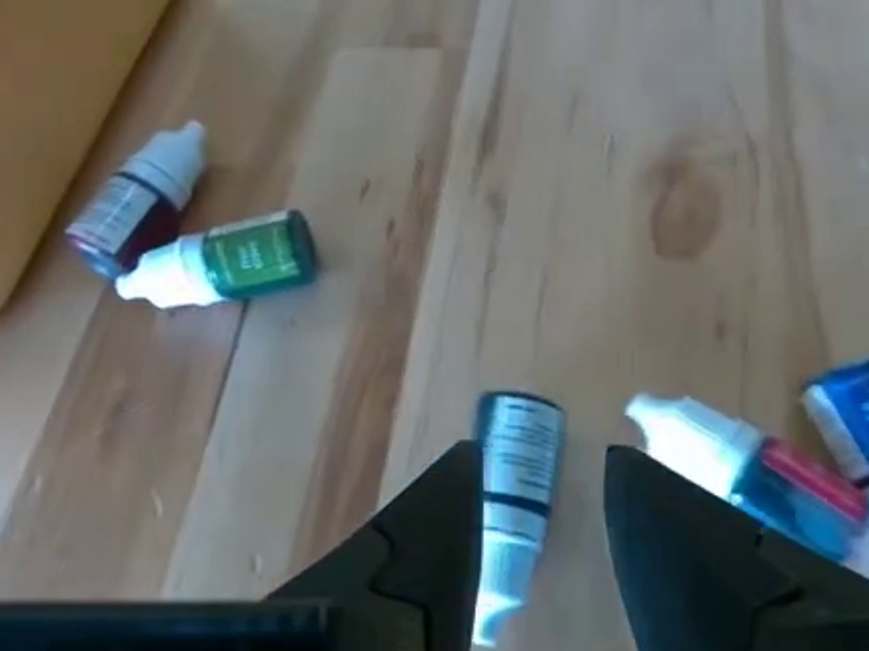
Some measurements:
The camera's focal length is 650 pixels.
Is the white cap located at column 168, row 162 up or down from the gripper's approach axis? Up.
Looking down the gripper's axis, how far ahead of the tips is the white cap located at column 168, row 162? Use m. 0.088 metres.
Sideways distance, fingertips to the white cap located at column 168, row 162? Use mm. 100 millimetres to the left.
